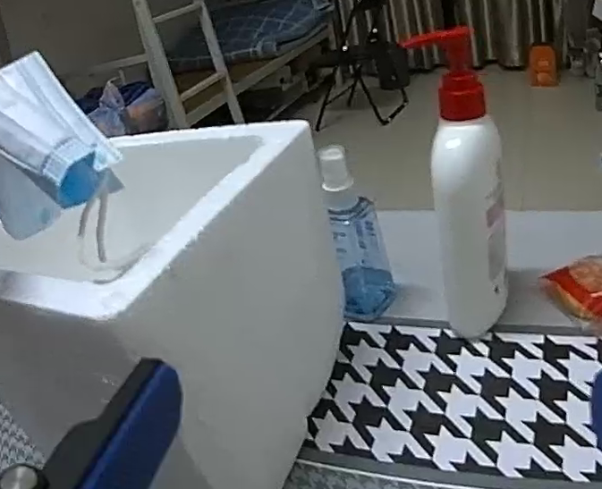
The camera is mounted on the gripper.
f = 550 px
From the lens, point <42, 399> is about 25.1 cm away.
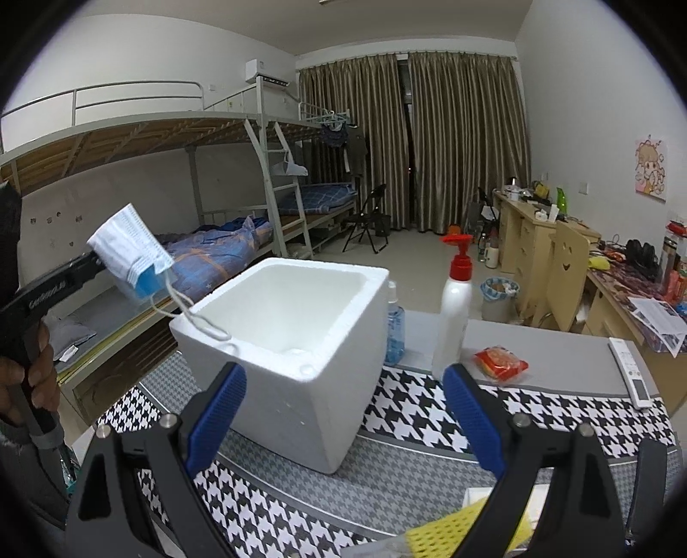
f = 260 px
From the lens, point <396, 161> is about 332.2 cm away.
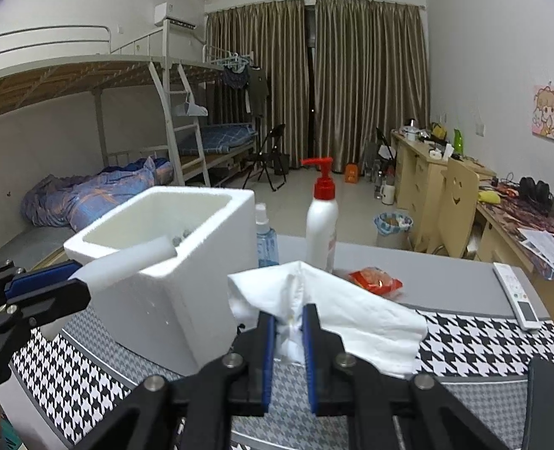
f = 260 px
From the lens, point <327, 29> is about 280.3 cm away.
